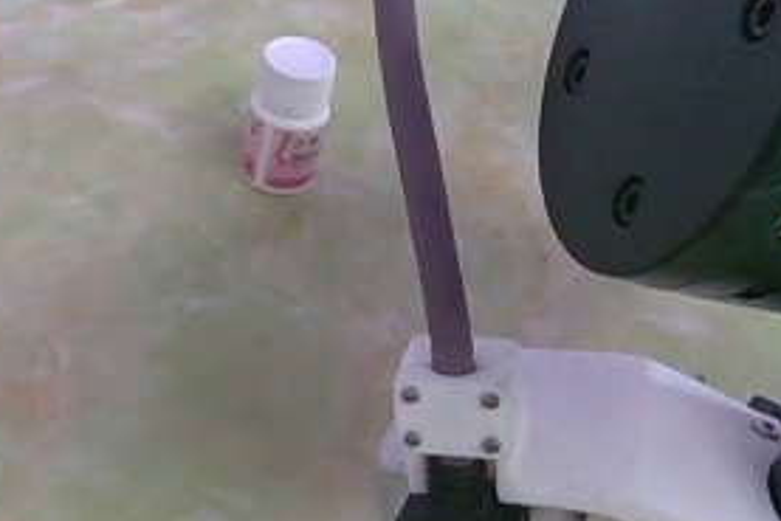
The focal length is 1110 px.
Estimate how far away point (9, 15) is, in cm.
45.7
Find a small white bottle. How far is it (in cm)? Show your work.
Location: (288, 108)
Edge pixels: (278, 191), (300, 38)
Size in pixels = √((300 - 278)² + (191 - 38)²) = 155 px
Actual size ≈ 5.5 cm
Depth = focal length · actual size / size in pixels = 1110 · 5.5 / 155 = 39.4 cm
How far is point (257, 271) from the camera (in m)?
0.39
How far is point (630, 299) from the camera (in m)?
0.41
